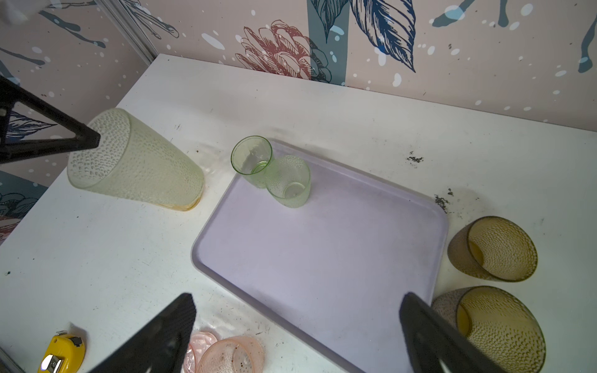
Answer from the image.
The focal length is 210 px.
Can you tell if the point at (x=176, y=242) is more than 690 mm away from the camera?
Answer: No.
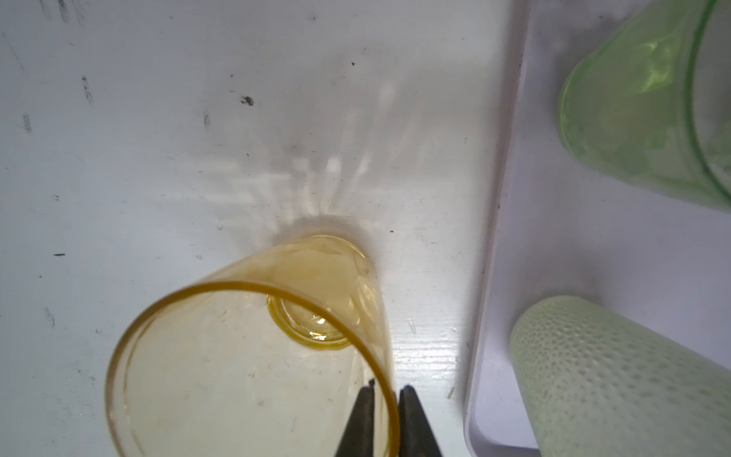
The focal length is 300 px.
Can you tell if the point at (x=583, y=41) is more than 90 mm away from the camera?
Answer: Yes.
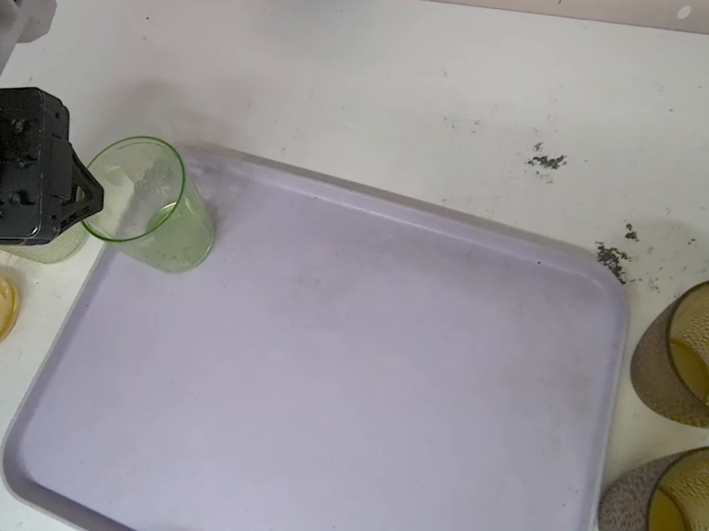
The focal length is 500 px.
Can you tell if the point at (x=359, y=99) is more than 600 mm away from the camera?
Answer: No.
